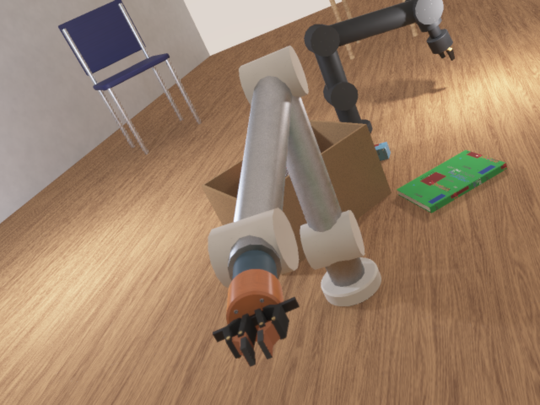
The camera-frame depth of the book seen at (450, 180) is 1.30 meters.
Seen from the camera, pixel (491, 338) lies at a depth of 0.84 meters.
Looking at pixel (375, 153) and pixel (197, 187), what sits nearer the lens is pixel (375, 153).
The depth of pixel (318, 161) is 1.02 meters.
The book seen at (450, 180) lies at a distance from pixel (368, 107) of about 0.89 meters.
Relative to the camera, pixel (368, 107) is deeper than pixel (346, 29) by 0.41 meters.
